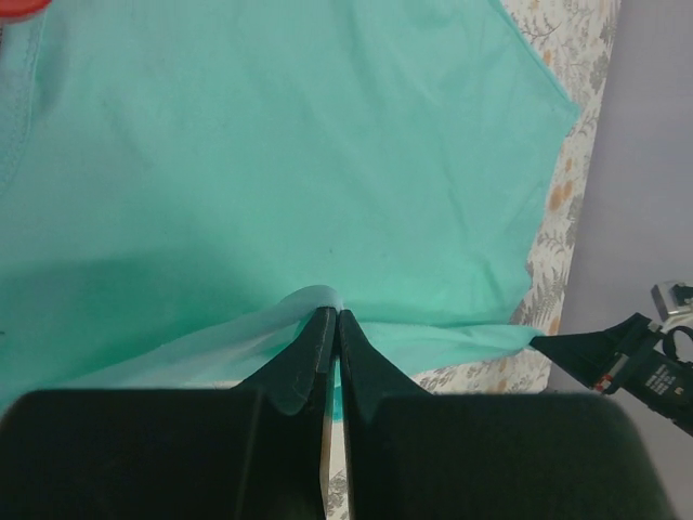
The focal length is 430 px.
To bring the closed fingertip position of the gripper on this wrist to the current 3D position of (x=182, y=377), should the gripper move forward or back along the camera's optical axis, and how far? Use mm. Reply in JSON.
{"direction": "forward", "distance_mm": 99}

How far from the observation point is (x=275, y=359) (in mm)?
94

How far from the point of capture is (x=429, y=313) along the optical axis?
17.55 inches

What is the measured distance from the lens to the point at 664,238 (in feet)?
2.061

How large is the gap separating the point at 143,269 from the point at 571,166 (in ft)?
1.993

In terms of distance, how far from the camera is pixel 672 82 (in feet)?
1.954

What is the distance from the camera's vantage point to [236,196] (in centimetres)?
26.6

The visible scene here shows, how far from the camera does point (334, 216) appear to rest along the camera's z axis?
1.064 ft

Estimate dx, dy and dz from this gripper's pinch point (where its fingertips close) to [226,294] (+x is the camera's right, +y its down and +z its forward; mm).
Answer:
(-71, 2, 127)

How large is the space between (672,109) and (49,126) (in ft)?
2.464

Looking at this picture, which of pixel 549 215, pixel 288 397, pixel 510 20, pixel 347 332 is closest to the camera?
pixel 288 397

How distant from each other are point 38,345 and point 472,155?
396 mm

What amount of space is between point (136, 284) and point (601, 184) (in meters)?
0.704

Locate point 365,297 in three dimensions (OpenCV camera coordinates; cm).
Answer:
(2.4, 2.9, 37.0)

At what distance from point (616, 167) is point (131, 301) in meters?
0.714

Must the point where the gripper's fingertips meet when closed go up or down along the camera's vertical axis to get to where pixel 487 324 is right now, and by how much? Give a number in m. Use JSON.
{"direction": "down", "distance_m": 0.054}

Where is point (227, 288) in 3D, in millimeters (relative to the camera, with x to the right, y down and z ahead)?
(-72, 16, 277)

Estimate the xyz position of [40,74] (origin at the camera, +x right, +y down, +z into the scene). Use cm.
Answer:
(-13.3, -8.5, 18.8)

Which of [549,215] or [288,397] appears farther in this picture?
[549,215]

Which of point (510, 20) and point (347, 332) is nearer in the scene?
point (347, 332)

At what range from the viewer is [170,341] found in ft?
0.844

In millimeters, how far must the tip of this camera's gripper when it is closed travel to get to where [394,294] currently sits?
255

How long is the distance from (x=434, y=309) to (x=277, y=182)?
0.794 ft

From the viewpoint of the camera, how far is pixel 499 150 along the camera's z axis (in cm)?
46.8

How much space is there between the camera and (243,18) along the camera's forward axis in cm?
24.3

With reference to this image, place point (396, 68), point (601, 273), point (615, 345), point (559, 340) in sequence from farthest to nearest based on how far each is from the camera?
point (601, 273)
point (559, 340)
point (615, 345)
point (396, 68)

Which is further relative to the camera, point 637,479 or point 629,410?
point 629,410
